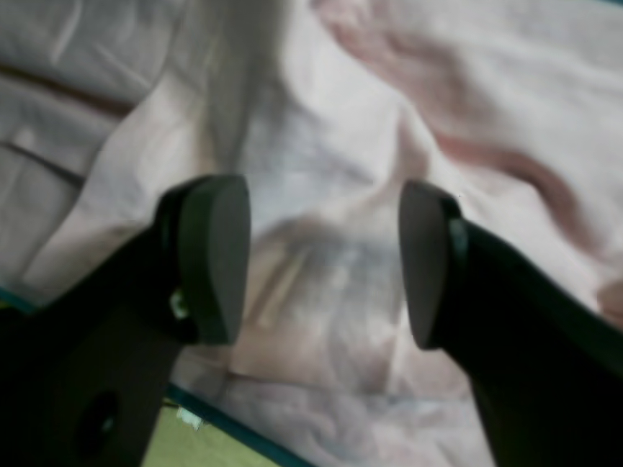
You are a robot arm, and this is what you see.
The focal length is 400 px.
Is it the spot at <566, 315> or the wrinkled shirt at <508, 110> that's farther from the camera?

wrinkled shirt at <508, 110>

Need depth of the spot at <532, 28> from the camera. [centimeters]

16

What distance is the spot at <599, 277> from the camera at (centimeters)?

15

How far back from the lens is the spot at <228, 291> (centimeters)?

9

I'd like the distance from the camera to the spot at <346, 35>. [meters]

0.17

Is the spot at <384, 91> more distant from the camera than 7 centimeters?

Yes

